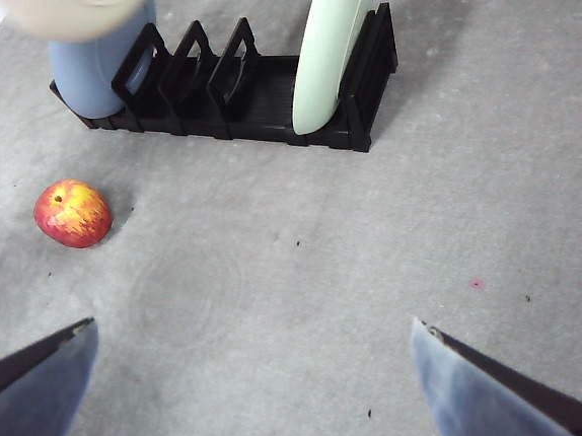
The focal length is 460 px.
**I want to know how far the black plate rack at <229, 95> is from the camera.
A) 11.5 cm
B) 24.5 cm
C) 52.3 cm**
C

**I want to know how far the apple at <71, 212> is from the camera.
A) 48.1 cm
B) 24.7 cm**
A

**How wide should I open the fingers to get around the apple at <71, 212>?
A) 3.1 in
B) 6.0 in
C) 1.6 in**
A

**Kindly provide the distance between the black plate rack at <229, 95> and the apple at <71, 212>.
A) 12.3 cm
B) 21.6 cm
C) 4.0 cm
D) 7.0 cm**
B

